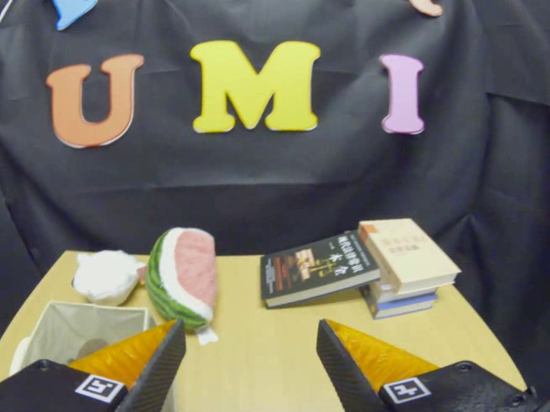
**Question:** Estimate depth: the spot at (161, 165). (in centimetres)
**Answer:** 74 centimetres, roughly.

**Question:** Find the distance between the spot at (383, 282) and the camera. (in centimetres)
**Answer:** The spot at (383, 282) sits about 53 centimetres away.

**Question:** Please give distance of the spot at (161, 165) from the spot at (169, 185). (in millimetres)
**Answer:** Best guess: 73 millimetres.

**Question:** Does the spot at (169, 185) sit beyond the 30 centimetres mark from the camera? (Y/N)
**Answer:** Y

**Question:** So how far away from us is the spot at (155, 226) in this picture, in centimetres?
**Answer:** Estimated at 80 centimetres.

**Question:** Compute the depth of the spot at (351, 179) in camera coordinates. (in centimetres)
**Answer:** Roughly 83 centimetres.

